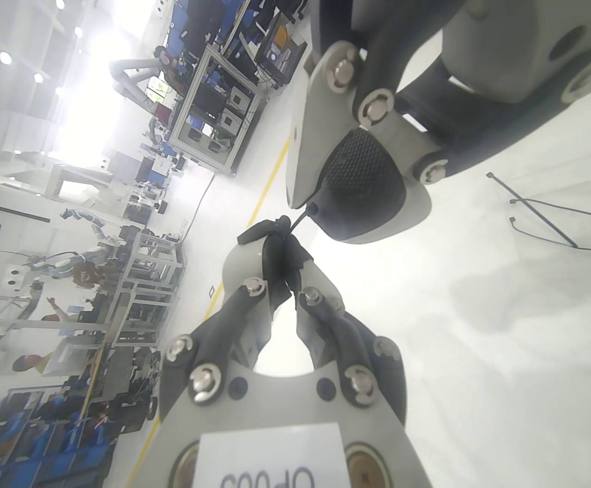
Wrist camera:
[request] Could you tell me how far apart point 298,344 and point 76,200 really are, in meters?
[reply] approx. 6.82 meters
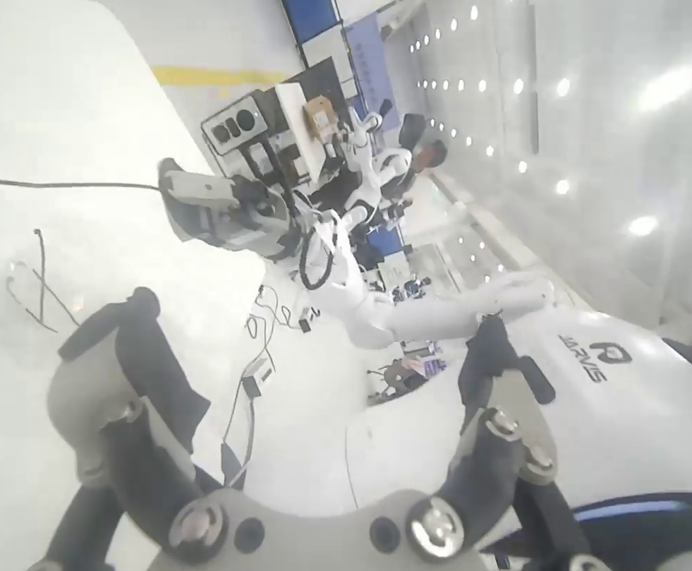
[request] Could you tell me how far apart point 360,399 and point 465,146 really are, in meters?
[reply] approx. 5.17 meters
